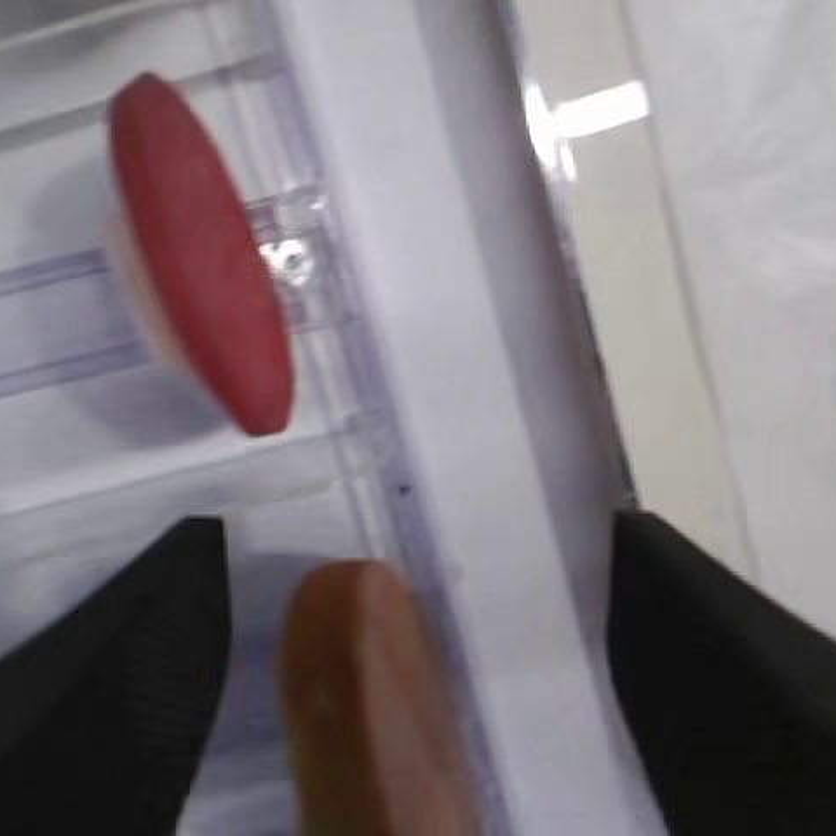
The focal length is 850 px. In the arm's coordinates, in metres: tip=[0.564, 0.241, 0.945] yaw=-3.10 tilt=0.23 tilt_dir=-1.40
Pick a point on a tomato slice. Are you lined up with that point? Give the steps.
Tomato slice: at (187, 213)
Where the gripper would land: (428, 411)
Error right in the picture: about -0.049 m
Error up in the picture: about 0.054 m
Picture right, in the arm's axes = (cos(yaw), sin(yaw)) = (cos(-3.10), sin(-3.10)) = (-0.999, -0.042)
Picture up, in the arm's axes = (-sin(yaw), cos(yaw)) = (0.042, -0.999)
Move = error right * picture right + error up * picture up = -0.049 * (-0.999, -0.042) + 0.054 * (0.042, -0.999) = (0.051, -0.052) m
New position = tip + move = (0.564, 0.241) + (0.051, -0.052) = (0.615, 0.189) m
Length of the move = sqrt(0.051^2 + (-0.052)^2) = 0.073 m
Lined up (within 0.02 m)? 0.073 >= 0.02, so no
